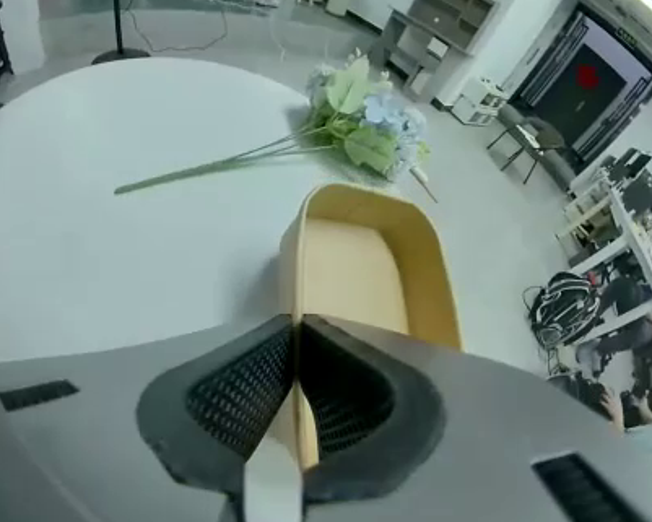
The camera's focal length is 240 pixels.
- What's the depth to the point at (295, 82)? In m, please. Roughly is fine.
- About 1.64 m from the camera.
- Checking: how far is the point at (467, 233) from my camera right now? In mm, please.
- Its depth is about 1617 mm.
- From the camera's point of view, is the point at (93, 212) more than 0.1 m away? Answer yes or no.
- yes
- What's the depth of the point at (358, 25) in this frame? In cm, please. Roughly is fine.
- About 236 cm from the camera.
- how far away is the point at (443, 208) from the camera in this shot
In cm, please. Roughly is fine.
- I'd say 162 cm.
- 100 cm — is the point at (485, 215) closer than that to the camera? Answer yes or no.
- no
